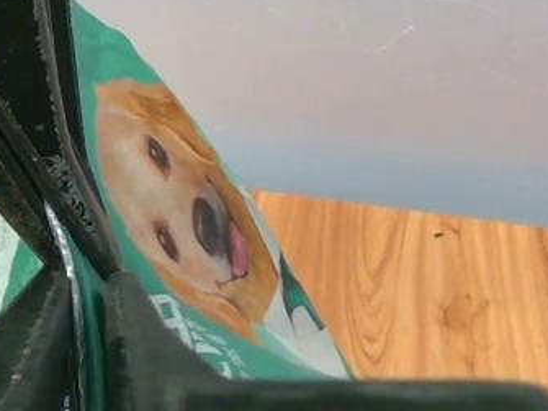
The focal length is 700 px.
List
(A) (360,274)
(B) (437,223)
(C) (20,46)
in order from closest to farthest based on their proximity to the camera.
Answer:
(C) (20,46) < (A) (360,274) < (B) (437,223)

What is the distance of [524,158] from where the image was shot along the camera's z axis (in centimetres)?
63.2

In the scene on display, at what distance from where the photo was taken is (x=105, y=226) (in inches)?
5.77

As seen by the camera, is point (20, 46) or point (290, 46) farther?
point (290, 46)

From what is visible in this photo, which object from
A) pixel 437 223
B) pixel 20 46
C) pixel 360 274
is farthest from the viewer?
pixel 437 223

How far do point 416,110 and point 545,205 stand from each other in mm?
146

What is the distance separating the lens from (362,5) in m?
0.553

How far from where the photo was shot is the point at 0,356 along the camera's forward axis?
0.090m

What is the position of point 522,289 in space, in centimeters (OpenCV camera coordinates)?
(18.2, 6.3, 58.3)

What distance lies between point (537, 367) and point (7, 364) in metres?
0.504

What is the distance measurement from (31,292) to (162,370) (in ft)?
0.142

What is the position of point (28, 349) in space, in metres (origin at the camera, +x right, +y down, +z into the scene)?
(-0.034, 0.020, 0.093)

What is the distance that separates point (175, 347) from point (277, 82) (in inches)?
20.52

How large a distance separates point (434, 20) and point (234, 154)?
0.205m

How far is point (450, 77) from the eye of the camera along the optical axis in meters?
0.589

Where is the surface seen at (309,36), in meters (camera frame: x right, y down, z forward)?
(0.026, -0.134, 0.574)

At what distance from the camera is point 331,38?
57.3 centimetres

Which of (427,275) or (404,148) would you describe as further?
(404,148)

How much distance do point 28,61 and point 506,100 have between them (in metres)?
0.535

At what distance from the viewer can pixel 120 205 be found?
162 mm

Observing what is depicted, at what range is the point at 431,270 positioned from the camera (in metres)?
0.589

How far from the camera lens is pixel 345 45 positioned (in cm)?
57.7
